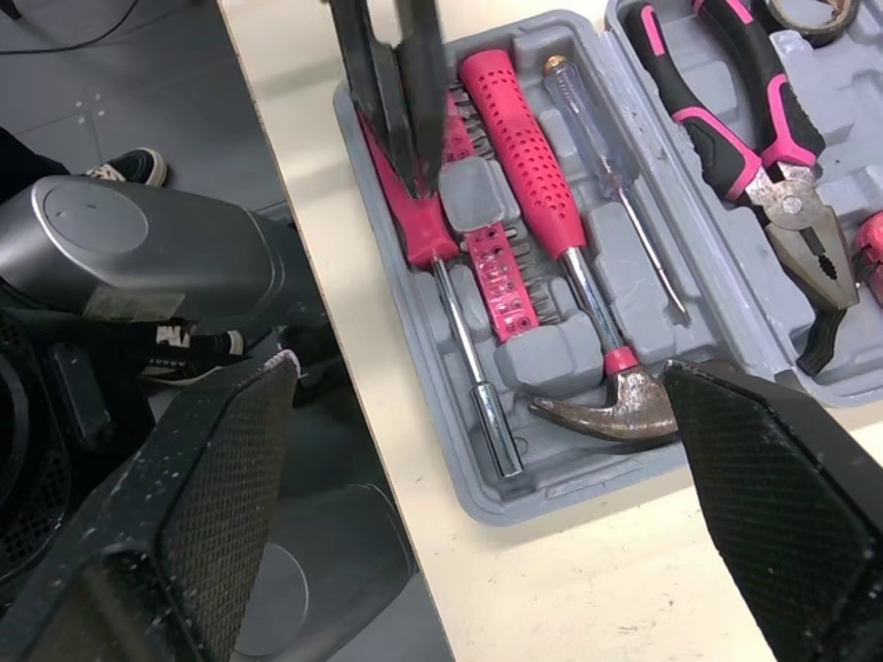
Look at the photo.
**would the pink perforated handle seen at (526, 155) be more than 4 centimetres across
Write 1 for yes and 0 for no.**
0

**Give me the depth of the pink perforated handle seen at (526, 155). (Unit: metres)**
0.224

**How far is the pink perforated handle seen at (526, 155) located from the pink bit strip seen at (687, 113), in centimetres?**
7.1

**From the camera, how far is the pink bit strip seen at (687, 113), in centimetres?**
22.6

